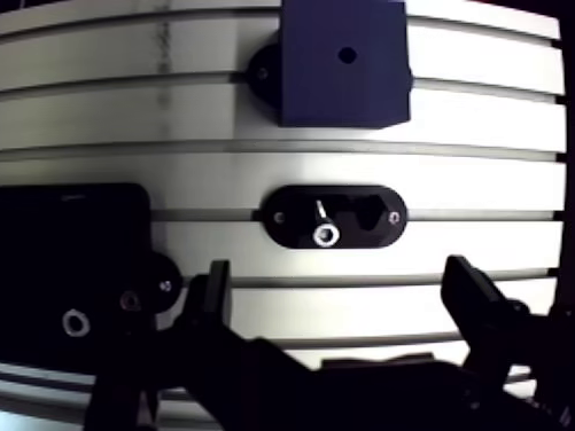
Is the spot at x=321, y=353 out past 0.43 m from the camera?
no

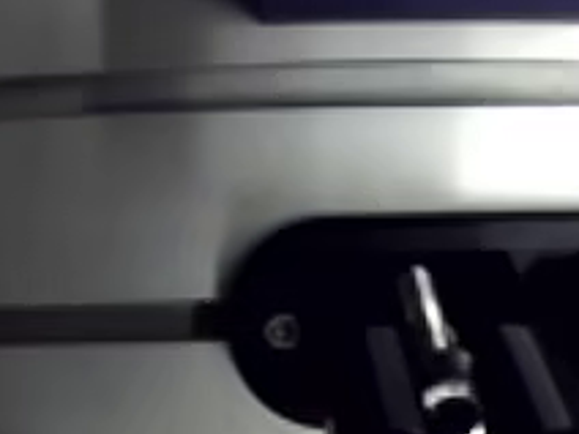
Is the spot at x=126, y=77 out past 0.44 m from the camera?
no

